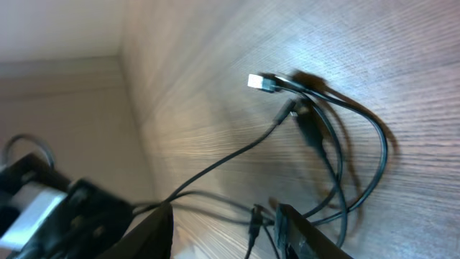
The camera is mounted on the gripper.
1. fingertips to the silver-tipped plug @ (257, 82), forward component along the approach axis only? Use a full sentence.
Looking down the gripper's axis, the fingertips are behind the silver-tipped plug @ (257, 82) by 146 mm.
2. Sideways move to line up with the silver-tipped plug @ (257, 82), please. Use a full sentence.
The left/right displacement of the silver-tipped plug @ (257, 82) relative to the tool tip is 27 mm right.
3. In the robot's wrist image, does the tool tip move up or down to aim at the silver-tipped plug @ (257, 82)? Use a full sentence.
Going by the hand-eye camera, the hand must shift toward the silver-tipped plug @ (257, 82) up.
